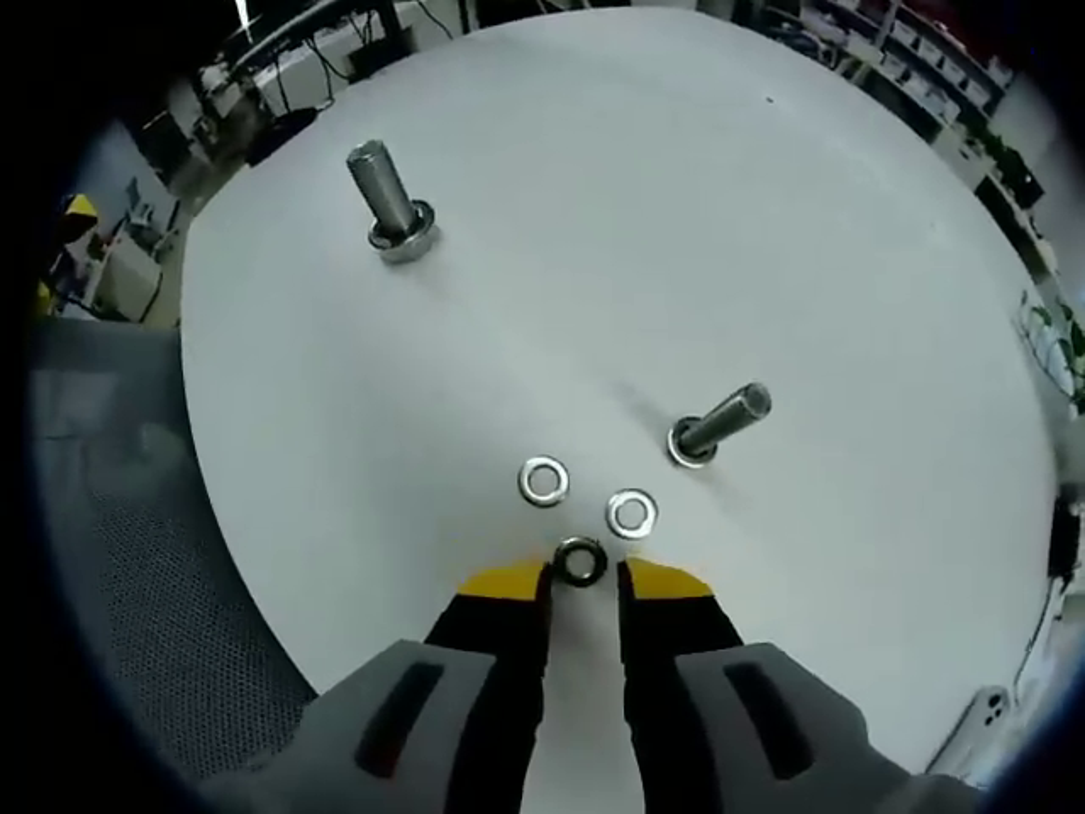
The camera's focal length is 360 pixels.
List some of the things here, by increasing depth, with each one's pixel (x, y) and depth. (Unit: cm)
1. silver metal bolt: [692, 441]; 11.8 cm
2. silver metal washer: [636, 496]; 13.2 cm
3. silver metal washer: [561, 490]; 13.2 cm
4. silver metal bolt: [404, 229]; 14.5 cm

